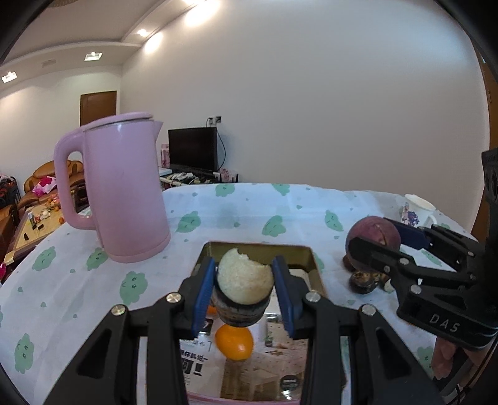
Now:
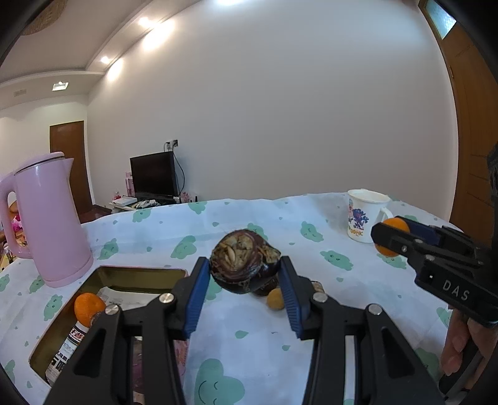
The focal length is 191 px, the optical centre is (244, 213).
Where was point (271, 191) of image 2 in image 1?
[312, 179]
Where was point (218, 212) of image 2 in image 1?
[301, 196]
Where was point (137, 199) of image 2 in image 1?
[172, 171]
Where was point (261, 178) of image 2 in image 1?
[304, 165]
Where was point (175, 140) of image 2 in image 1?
[218, 117]
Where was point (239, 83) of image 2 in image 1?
[290, 69]
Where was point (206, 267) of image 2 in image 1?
on the gripper
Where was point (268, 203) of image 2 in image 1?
[341, 194]
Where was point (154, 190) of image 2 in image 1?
[192, 163]
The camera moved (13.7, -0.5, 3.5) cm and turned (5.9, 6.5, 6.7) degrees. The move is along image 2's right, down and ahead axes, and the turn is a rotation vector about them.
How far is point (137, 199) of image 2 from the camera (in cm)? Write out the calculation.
Match in image 1: (172, 171)
Lens distortion: too large to triangulate
Depth by eye ~ 200.1 cm
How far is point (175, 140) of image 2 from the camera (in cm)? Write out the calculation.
Match in image 1: (218, 117)
Lens distortion: too large to triangulate
Depth by eye ~ 169.6 cm
